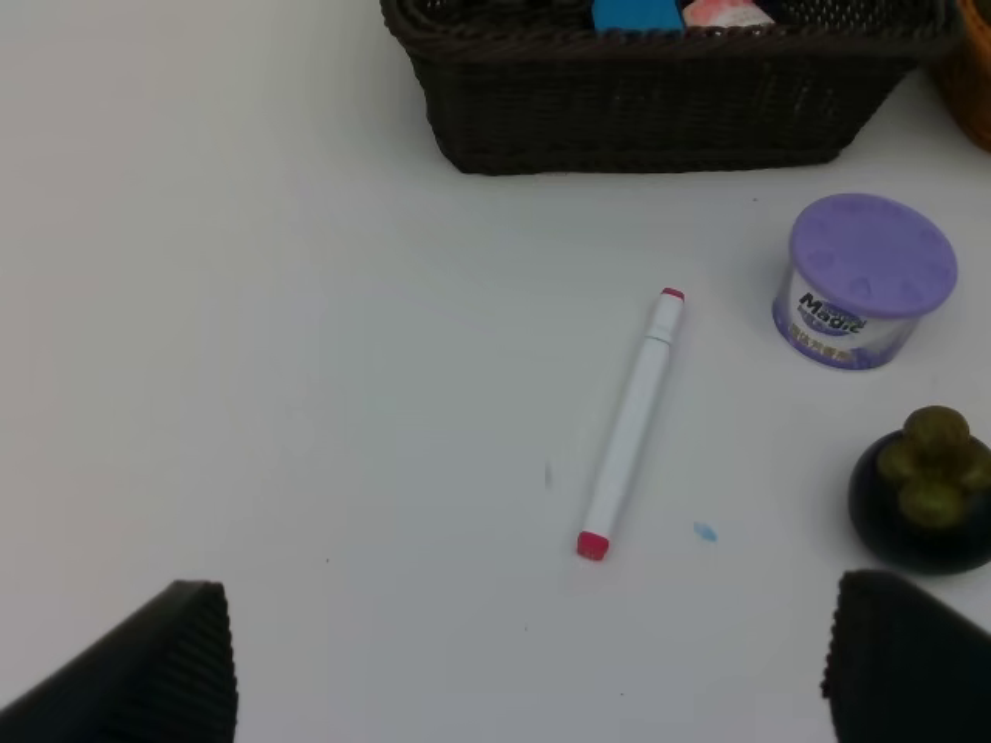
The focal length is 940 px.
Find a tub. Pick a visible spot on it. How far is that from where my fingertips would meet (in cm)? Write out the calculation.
Where the fingertips would meet: at (530, 604), depth: about 12.4 cm
Tub: at (866, 282), depth: about 44.2 cm
Ahead = object depth - fingertip depth = 44.2 - 12.4 = 31.8 cm
Right of the fingertips: about 16.6 cm
Down from the fingertips: about -7.4 cm
Distance = sqrt(ahead^2 + right^2 + down^2) = sqrt(31.8^2 + 16.6^2 + (-7.4)^2) = 36.6 cm
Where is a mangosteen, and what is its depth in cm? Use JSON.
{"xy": [925, 488], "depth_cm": 37.8}
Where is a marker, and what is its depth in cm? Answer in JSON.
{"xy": [630, 426], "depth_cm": 43.8}
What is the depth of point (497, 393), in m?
0.461
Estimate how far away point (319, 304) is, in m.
0.491
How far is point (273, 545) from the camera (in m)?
0.406
